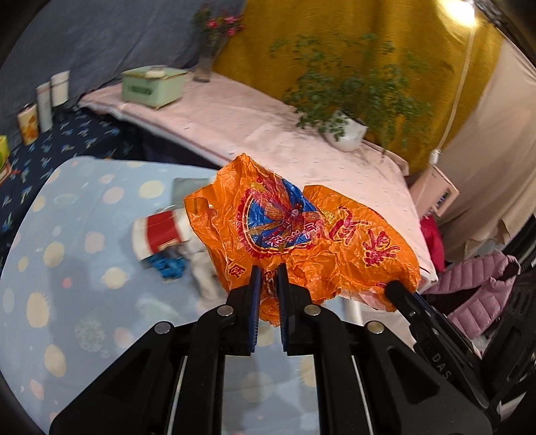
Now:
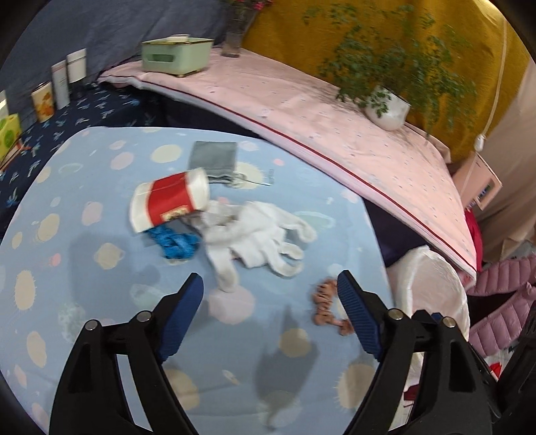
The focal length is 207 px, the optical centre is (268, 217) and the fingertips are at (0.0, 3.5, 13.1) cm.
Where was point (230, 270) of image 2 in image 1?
[210, 285]
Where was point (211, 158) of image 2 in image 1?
[190, 194]
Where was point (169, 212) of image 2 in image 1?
[164, 244]
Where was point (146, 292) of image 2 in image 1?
[149, 305]
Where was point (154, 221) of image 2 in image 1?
[154, 251]
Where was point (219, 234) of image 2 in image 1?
[201, 258]
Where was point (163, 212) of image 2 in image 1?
[160, 244]
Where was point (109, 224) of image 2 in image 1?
[111, 252]
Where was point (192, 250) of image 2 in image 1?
[181, 271]
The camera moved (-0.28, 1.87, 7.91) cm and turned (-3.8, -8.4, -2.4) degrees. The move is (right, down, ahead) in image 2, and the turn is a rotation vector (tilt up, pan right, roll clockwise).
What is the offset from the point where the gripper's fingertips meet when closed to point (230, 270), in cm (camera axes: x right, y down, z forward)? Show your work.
Same point in image 1: (210, 285)
Lens distortion: too large to triangulate
Depth by eye ≈ 20.5 cm
Right of the camera ≈ -4.0 cm
Down from the camera ≈ 5.5 cm
From the fingertips = (right, down, depth) - fingertips = (-4.0, 5.5, 20.5) - (0.0, 3.5, 13.1) = (-4.0, 2.0, 7.4) cm
Between the fingers? no
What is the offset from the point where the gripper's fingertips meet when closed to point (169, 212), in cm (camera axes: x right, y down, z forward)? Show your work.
Same point in image 1: (164, 244)
Lens distortion: too large to triangulate
Depth by eye ≈ 18.8 cm
Right of the camera ≈ -9.8 cm
Down from the camera ≈ -0.5 cm
From the fingertips = (right, down, depth) - fingertips = (-9.8, -0.5, 18.8) - (0.0, 3.5, 13.1) = (-9.8, -4.0, 5.7) cm
Between the fingers? no
